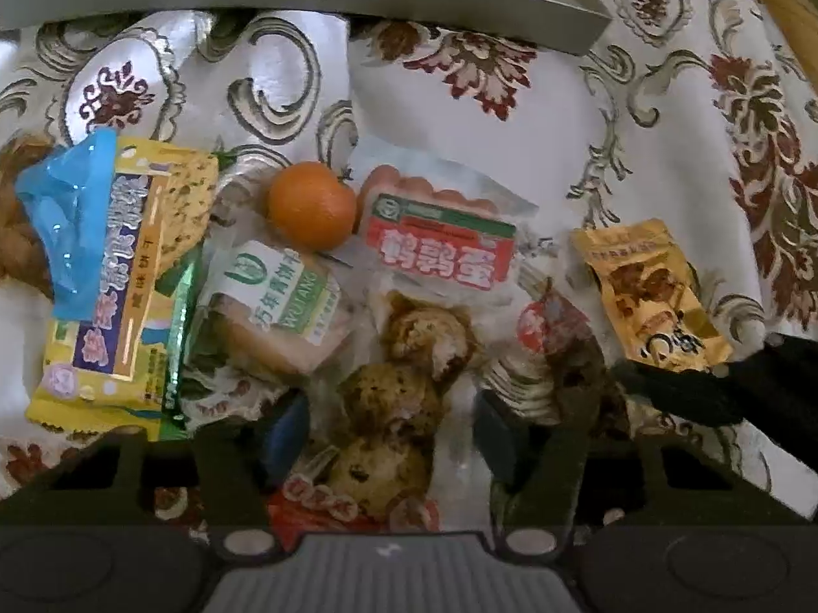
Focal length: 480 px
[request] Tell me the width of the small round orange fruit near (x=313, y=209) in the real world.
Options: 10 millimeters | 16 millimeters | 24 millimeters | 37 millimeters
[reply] 37 millimeters
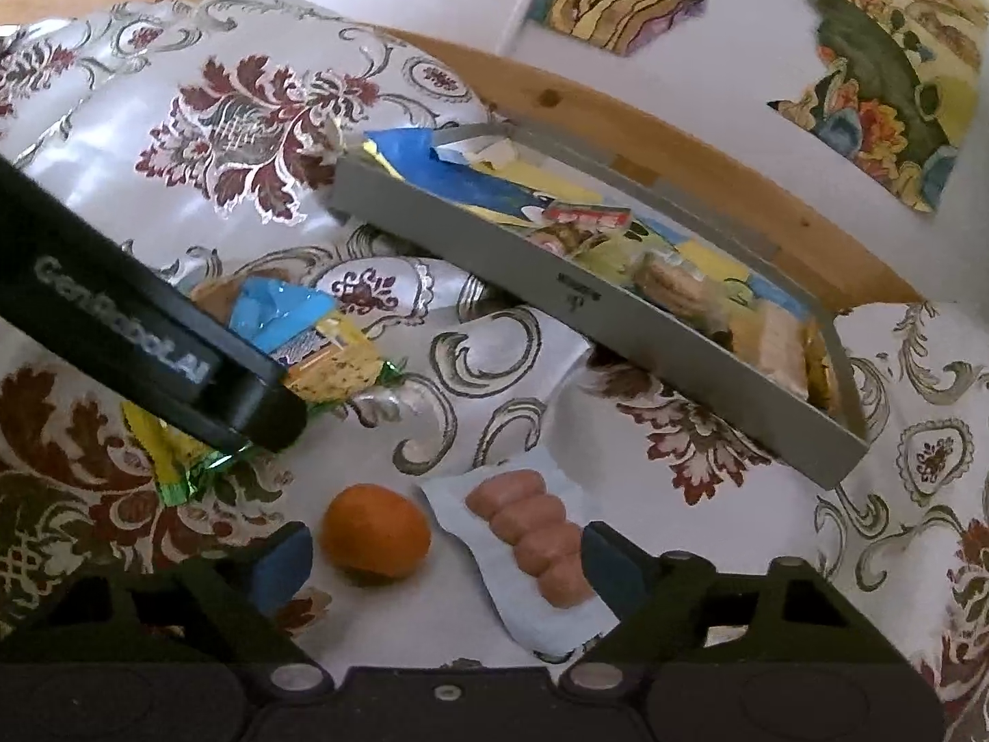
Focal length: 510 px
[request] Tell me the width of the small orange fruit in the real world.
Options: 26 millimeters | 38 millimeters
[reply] 38 millimeters
